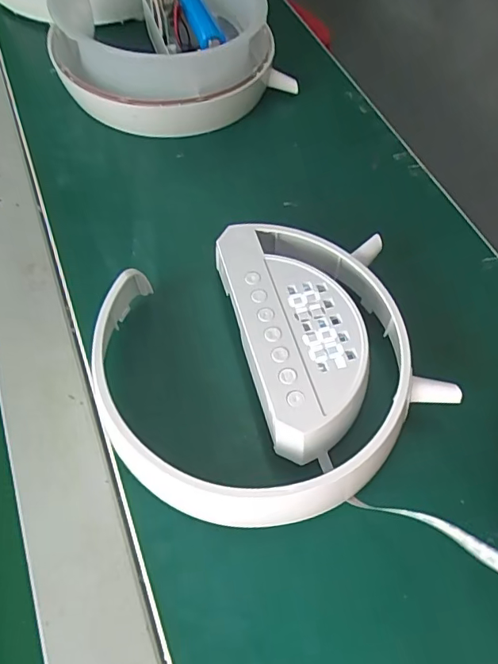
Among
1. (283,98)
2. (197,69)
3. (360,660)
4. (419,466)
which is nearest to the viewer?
(360,660)

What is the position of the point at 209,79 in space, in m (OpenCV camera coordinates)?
(-0.027, -0.176, 0.355)

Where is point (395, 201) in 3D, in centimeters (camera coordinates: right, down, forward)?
(10.0, -8.9, 33.8)

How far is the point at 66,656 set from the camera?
192 mm

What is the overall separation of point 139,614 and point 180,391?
0.098m

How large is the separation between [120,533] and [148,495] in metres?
0.020

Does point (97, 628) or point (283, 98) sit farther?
point (283, 98)

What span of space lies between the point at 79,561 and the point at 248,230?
0.575 feet

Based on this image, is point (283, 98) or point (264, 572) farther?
point (283, 98)

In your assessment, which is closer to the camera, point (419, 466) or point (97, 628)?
point (97, 628)

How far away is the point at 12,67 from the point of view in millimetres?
412

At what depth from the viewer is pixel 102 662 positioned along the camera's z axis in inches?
7.53

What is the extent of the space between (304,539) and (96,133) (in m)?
0.308

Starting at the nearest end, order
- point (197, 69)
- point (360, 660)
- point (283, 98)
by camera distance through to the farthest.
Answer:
point (360, 660) → point (197, 69) → point (283, 98)

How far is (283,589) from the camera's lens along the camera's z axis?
0.203 meters

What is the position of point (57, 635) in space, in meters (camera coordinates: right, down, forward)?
(-0.073, 0.116, 0.195)

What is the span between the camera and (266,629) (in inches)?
7.76

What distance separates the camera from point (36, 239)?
0.301 m

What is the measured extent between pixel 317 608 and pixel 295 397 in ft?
0.279

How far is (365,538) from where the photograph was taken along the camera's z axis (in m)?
0.208

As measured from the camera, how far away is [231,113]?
14.09 inches

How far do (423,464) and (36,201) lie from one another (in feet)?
0.903

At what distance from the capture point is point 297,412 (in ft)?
0.699
